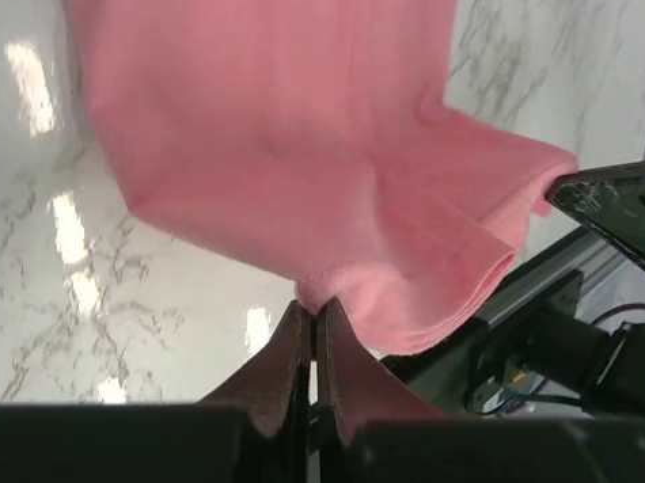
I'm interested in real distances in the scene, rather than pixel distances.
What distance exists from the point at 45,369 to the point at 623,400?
1.330ft

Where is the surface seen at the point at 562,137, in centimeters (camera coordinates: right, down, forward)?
(19.6, -8.5, 43.4)

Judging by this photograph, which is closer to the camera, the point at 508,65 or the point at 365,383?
the point at 365,383

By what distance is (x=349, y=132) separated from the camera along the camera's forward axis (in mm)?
250

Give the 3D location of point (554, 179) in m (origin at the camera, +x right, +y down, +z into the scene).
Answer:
(0.104, -0.028, 0.239)

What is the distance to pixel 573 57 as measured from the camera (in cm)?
40.3

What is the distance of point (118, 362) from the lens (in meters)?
0.212

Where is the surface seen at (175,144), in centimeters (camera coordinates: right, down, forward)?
(-5.3, -3.5, 19.3)

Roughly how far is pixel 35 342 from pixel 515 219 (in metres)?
0.194

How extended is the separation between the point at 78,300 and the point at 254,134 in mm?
92

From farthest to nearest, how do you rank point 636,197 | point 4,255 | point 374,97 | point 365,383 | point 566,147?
1. point 566,147
2. point 374,97
3. point 636,197
4. point 4,255
5. point 365,383

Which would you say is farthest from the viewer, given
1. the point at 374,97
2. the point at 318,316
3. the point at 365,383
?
the point at 374,97

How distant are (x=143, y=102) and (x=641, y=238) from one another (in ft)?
0.699

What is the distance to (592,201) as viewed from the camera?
23.5cm

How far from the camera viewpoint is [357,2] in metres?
0.232

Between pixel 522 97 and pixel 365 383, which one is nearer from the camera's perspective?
pixel 365 383

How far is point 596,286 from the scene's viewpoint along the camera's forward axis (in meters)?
0.626

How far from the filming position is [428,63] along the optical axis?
27.5cm

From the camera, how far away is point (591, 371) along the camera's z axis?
1.436 feet

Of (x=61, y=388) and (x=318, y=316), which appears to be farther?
(x=61, y=388)

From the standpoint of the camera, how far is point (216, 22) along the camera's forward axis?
0.190 meters

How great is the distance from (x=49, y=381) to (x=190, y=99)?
11.6 cm

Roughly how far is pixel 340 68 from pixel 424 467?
224 millimetres
